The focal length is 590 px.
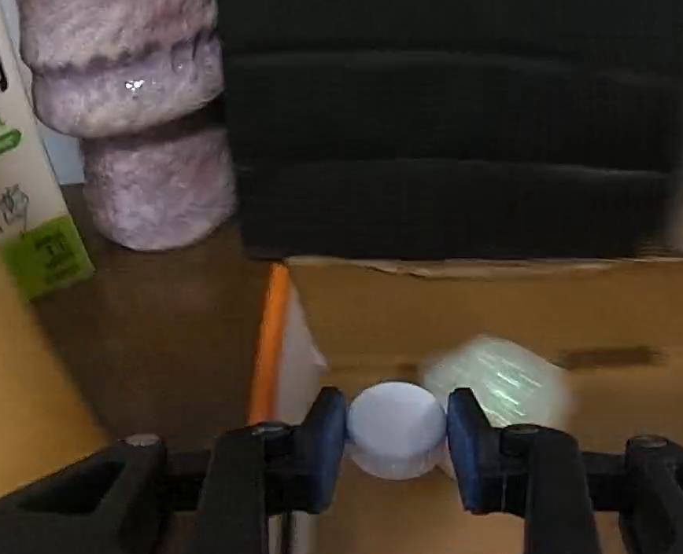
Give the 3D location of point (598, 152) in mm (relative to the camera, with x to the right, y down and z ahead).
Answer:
(143, -70, 300)

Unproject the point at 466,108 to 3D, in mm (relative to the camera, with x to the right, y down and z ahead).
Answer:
(64, -88, 291)

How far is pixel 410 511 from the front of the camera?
0.757 ft

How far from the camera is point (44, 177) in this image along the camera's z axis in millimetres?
301

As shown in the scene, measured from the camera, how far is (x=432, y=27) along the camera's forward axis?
0.865 ft

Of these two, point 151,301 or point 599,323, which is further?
point 151,301

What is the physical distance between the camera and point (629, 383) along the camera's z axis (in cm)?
26.6

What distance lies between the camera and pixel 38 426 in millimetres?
156

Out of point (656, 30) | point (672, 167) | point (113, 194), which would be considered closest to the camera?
point (656, 30)

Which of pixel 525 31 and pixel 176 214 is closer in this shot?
pixel 525 31

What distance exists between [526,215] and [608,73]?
0.323 feet

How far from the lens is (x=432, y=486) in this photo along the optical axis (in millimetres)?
238

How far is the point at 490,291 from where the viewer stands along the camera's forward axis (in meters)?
0.253

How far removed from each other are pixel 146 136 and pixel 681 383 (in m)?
0.319

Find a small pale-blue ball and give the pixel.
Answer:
[397, 429]

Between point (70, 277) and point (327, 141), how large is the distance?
7.19 inches

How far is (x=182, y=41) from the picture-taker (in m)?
0.278

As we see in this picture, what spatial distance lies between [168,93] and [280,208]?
3.75 inches
